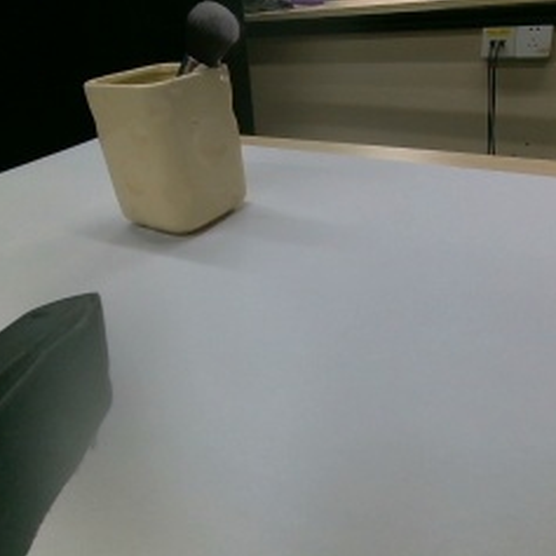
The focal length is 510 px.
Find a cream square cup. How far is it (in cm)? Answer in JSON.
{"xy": [163, 113], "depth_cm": 32.8}
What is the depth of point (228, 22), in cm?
34.0
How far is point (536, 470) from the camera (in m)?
0.178
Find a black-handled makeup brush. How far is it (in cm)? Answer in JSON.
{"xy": [212, 24], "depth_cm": 33.5}
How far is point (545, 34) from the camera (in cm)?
125.4
